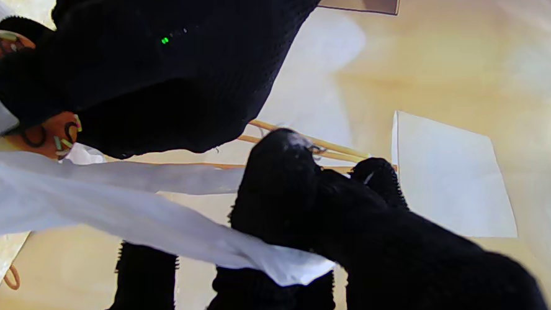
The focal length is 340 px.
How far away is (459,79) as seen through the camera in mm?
550

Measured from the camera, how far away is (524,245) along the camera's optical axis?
40.5 centimetres

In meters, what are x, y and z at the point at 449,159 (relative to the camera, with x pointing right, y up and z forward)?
(0.254, -0.007, 0.473)

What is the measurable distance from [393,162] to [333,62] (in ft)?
0.67

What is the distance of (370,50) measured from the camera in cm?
58.1

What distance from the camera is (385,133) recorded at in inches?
19.62

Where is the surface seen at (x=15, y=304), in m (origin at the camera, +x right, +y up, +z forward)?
(-0.274, -0.159, 0.374)

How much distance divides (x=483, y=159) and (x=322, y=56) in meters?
0.30

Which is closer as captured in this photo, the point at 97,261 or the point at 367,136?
the point at 97,261

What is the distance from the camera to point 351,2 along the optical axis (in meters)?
0.64

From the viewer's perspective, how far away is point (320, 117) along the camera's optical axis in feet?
1.70

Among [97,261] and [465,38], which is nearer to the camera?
[97,261]

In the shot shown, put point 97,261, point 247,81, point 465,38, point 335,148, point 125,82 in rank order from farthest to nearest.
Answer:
point 465,38 → point 335,148 → point 97,261 → point 247,81 → point 125,82

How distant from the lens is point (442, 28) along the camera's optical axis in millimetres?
608

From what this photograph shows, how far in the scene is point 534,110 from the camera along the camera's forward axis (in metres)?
0.53

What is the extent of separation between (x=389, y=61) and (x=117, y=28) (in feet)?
1.78

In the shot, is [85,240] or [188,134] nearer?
[188,134]

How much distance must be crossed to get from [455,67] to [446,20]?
11.6cm

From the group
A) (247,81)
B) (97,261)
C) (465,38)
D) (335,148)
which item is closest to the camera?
(247,81)

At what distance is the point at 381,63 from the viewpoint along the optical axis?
567 millimetres

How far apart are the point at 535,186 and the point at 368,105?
270 millimetres

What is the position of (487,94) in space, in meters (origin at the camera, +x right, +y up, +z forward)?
(0.352, 0.101, 0.537)

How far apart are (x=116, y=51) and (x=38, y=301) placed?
39.5 cm
